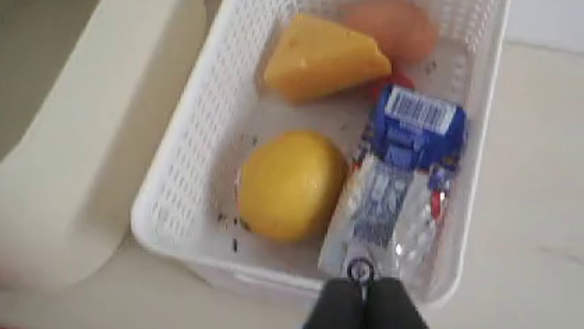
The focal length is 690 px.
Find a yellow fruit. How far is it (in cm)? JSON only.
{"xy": [293, 176], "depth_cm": 34.7}
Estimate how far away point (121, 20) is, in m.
0.32
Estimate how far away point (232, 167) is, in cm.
40.5
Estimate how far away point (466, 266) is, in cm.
37.6
